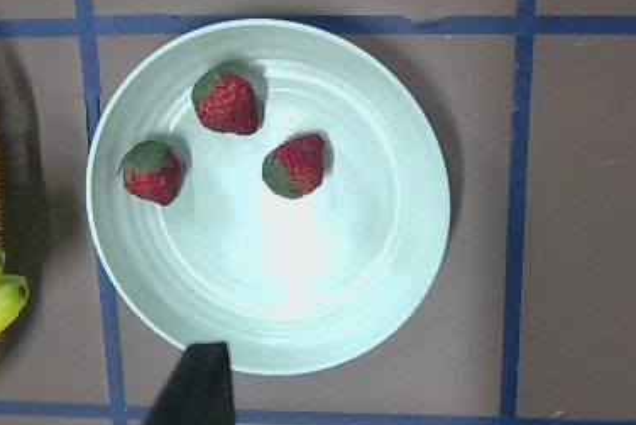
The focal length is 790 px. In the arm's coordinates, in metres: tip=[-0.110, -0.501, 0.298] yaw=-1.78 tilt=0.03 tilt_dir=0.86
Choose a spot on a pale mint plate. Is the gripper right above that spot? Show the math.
Pale mint plate: at (364, 305)
Spot straight below the gripper: (455, 136)
Offset right in the image ≈ -0.052 m
Offset up in the image ≈ -0.096 m
Image right, in the arm's axes = (cos(yaw), sin(yaw)) = (cos(-1.78), sin(-1.78)) = (-0.208, -0.978)
Image up, in the arm's axes = (-sin(yaw), cos(yaw)) = (0.978, -0.208)
Move = offset right × image right + offset up × image up = -0.052 × (-0.208, -0.978) + (-0.096) × (0.978, -0.208) = (-0.083, 0.071) m
New position = tip + move = (-0.110, -0.501) + (-0.083, 0.071) = (-0.193, -0.430) m
Distance to move = √((-0.083)² + 0.071²) = 0.109 m
Lined up (within 0.02 m)? 0.109 ≥ 0.02, so no
